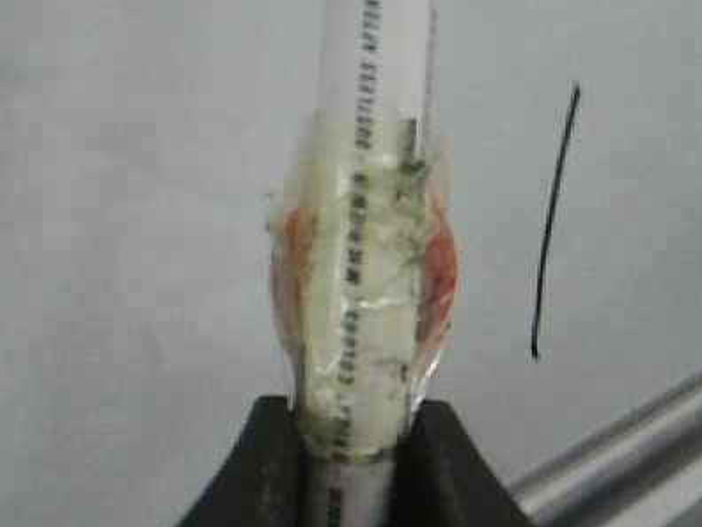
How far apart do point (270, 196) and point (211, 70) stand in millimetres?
27

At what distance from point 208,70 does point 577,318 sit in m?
0.141

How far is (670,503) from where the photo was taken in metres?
0.327

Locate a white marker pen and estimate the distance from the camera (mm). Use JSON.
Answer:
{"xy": [373, 162], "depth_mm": 110}

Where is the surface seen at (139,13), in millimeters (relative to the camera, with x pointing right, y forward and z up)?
(-34, 140, 41)

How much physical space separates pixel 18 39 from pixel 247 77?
4.0cm

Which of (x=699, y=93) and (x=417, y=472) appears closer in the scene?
(x=417, y=472)

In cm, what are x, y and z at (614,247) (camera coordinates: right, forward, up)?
(7.5, 24.8, 0.5)

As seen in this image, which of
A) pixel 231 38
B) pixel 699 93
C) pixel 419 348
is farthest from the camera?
pixel 699 93

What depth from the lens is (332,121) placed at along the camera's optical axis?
110mm

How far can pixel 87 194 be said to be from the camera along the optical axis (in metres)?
0.144

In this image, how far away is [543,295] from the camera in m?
0.234

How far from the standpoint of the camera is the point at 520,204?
216 mm

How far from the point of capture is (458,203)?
201mm

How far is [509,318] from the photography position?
22.7cm

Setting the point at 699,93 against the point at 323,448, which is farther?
the point at 699,93

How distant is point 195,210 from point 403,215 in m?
0.058

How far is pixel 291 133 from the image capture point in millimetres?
165
